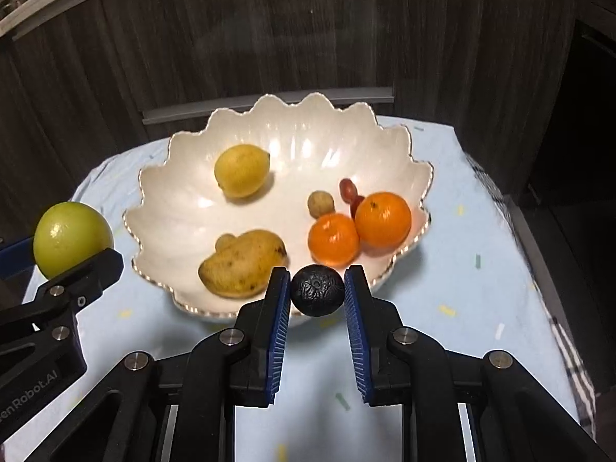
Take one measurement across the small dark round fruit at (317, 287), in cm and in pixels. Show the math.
Physical size ≈ 2.0 cm
Opposite edges: (317, 264), (317, 317)
Size in pixels = 317 − 264 = 53 px
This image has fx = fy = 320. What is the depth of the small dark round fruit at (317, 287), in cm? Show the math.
Distance from the camera = focal length × physical size ÷ size in pixels = 320 × 2.0 ÷ 53 = 12.1 cm
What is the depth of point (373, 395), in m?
0.062
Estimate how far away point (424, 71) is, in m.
0.598
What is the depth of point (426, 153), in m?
0.374
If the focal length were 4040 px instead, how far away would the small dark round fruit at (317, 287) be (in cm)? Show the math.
Distance from the camera = focal length × physical size ÷ size in pixels = 4040 × 2.0 ÷ 53 = 152.5 cm
